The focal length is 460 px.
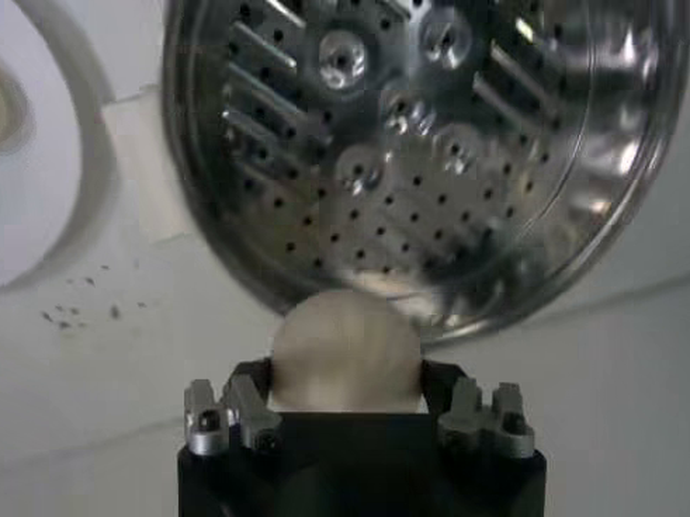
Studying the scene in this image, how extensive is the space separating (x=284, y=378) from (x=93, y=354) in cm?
37.4

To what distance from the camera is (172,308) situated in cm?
49.6

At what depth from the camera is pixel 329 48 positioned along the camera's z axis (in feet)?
0.986

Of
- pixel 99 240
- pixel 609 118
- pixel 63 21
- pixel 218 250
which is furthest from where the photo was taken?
pixel 99 240

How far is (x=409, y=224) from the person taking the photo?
1.156 feet

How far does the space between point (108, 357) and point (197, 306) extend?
0.386 ft

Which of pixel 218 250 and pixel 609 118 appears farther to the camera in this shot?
pixel 609 118

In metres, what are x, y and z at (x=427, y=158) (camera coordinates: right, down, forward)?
(0.059, -0.073, 0.337)

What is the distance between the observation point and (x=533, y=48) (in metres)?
0.325

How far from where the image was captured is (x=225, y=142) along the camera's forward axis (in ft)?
1.019

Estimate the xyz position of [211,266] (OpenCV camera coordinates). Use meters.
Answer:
(-0.144, 0.008, 0.488)

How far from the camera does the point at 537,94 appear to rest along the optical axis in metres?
0.336

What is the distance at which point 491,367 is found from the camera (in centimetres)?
59.1

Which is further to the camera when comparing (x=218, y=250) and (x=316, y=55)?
(x=316, y=55)

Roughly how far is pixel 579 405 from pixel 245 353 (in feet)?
1.465

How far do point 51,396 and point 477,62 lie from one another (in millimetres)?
551

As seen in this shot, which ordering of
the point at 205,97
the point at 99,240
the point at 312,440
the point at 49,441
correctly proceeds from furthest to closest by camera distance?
1. the point at 49,441
2. the point at 99,240
3. the point at 205,97
4. the point at 312,440

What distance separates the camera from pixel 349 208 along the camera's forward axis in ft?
1.121

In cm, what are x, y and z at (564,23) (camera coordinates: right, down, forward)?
(15.0, -16.2, 32.2)

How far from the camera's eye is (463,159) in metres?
0.341

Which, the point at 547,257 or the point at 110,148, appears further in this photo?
the point at 110,148

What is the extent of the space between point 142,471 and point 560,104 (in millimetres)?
598

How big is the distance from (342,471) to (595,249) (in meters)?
0.240
